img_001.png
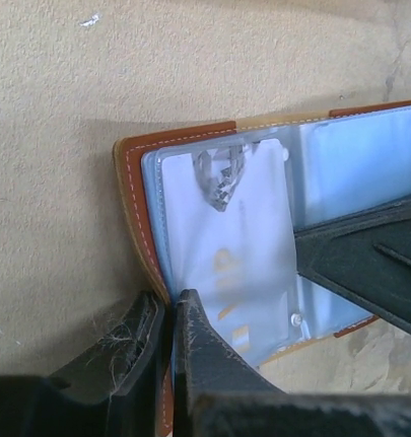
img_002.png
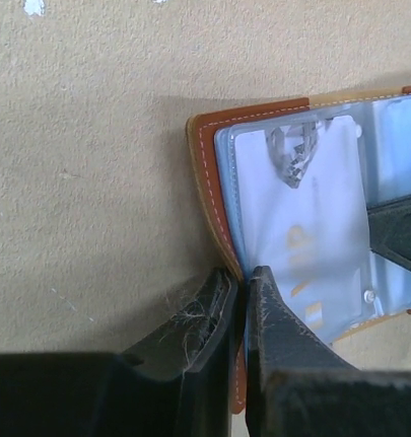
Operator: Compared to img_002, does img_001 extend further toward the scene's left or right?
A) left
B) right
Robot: B
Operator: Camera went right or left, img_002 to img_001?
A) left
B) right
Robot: B
